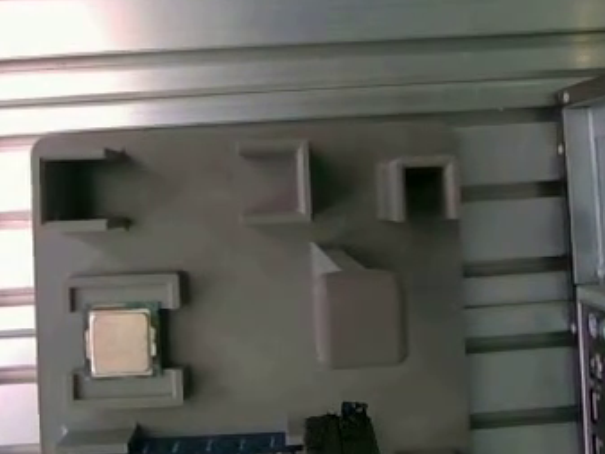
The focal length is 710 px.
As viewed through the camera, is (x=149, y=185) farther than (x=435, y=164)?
Yes

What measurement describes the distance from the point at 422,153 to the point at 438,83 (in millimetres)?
40

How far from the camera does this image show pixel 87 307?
353mm

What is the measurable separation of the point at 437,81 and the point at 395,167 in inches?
2.85

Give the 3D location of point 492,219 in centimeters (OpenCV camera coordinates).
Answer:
(10.1, -0.4, 37.7)

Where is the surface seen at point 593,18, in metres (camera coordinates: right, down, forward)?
(0.157, -0.112, 0.373)

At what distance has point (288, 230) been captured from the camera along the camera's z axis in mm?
366

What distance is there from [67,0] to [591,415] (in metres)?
0.34

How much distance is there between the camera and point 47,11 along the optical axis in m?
0.36

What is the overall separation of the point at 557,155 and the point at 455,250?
7.6cm

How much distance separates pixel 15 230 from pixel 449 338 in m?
0.23

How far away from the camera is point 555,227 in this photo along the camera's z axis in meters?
0.38

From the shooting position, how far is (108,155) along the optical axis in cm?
33.2

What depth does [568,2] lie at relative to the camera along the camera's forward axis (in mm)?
372

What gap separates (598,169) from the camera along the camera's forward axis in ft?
1.18

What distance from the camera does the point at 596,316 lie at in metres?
0.35

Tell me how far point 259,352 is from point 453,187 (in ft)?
0.42

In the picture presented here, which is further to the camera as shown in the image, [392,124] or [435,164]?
[392,124]

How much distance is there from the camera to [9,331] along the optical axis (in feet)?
1.22

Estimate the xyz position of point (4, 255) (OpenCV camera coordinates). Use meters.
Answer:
(-0.154, 0.015, 0.368)
